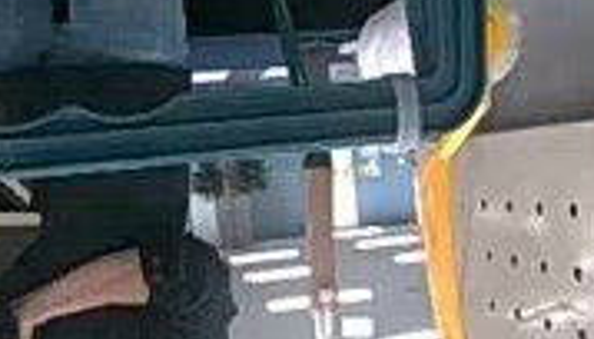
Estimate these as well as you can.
What's the spatial distance between the spot at column 436, row 211 and the point located at column 190, row 114? Tell me briefly.
roughly 16 cm
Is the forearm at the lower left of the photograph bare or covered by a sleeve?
The forearm is bare.
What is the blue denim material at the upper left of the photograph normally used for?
Denim is normally used for making clothing such as jeans.
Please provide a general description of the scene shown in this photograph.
The photograph is blurry and shows a dark teal, frame-like object crossing the upper part of the view, with a yellow-orange strip and a pale panel dotted with small dark holes to the right. A person in dark clothing is partly visible at the lower left, and blue denim appears at the upper left. Bright white patches are scattered across the grey background.
Camera-to-point located at column 190, row 114 range? Tell me briefly.
13 cm.
